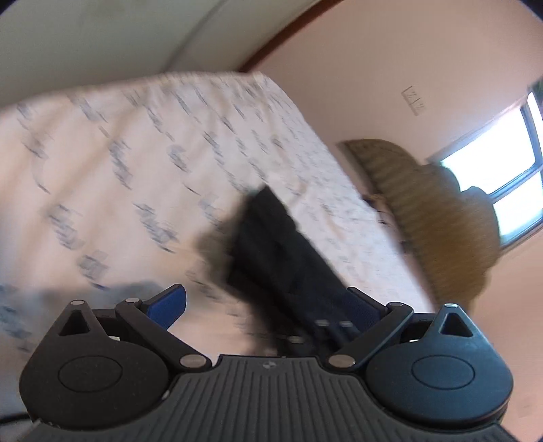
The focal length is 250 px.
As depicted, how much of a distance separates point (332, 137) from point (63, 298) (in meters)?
1.58

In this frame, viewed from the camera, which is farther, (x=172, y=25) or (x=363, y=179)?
(x=363, y=179)

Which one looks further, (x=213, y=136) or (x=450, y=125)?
(x=450, y=125)

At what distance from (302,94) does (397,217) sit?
1016 mm

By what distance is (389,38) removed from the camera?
41.39 inches

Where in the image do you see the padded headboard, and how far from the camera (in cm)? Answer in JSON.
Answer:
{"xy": [438, 210], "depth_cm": 144.5}

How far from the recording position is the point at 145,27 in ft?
1.43

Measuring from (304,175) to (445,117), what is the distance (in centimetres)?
137.8

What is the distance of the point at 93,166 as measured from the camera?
0.15 metres

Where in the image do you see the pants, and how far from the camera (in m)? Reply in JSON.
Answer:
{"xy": [275, 248], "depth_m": 0.264}

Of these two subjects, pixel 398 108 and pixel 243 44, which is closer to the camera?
pixel 243 44

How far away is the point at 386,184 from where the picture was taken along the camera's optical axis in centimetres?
148.6

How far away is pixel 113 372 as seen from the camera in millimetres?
49

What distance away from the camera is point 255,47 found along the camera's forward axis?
120.2 centimetres

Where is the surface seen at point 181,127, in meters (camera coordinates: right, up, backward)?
(-0.094, 0.109, -0.249)

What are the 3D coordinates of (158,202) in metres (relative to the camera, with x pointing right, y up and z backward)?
(-0.089, 0.021, -0.195)

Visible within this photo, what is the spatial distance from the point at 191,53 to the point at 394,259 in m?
1.08

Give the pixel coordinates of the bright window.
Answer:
[502,170]

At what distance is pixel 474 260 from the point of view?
4.967 ft

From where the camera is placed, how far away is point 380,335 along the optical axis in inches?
2.87

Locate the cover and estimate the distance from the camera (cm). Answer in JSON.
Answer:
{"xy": [135, 152], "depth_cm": 18.7}
